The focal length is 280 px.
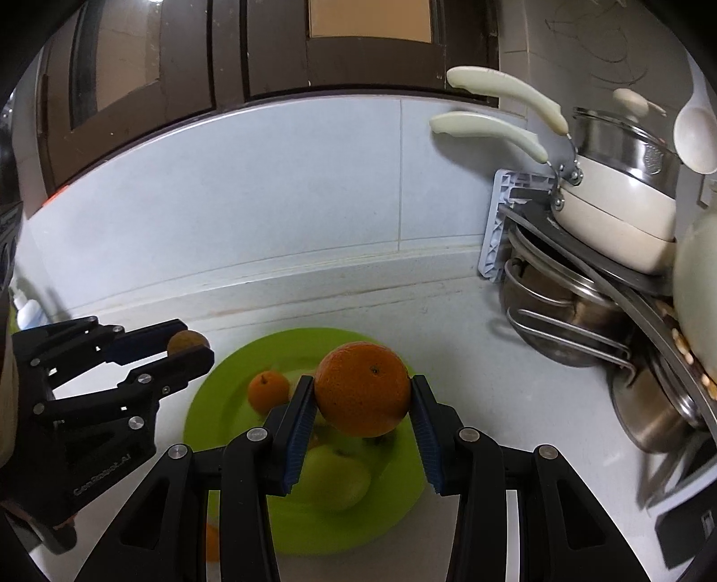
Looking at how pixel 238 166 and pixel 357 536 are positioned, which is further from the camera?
pixel 238 166

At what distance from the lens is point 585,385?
229mm

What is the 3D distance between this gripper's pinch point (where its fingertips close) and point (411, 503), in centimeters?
10.6

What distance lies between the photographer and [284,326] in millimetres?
325

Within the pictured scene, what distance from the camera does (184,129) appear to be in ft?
0.662

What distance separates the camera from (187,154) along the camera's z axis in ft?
0.724

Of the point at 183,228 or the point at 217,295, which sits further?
the point at 217,295

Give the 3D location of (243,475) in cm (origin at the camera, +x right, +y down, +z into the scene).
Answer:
(-3.0, 4.1, 5.4)

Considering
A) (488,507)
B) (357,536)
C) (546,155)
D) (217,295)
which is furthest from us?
(217,295)

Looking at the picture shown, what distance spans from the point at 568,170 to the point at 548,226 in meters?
0.068

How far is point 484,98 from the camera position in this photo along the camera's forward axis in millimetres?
293

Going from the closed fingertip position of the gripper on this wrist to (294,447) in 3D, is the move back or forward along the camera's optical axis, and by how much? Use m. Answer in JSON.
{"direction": "back", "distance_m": 0.057}

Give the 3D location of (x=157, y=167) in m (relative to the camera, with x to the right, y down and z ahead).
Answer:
(-0.232, -0.158, 0.215)

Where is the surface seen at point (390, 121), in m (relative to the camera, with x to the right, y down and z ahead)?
(0.031, -0.204, 0.251)

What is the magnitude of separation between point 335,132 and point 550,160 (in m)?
0.241

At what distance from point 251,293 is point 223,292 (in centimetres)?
3.7

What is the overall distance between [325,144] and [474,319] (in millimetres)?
268

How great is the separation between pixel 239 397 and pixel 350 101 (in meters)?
0.320

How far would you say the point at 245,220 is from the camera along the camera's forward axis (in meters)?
0.289

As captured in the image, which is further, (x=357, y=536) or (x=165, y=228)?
(x=165, y=228)

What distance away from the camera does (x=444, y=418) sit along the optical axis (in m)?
0.080

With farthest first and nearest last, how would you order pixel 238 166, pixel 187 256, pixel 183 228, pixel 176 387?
1. pixel 187 256
2. pixel 183 228
3. pixel 238 166
4. pixel 176 387

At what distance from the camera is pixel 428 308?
1.121 ft

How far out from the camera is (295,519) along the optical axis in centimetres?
15.0

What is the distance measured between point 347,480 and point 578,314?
24.9 cm

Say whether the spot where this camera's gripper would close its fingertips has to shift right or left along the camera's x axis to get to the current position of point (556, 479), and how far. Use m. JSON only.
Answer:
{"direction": "right", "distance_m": 0.048}

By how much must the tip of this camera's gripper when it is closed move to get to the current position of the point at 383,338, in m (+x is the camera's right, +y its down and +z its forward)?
(0.022, -0.002, 0.176)
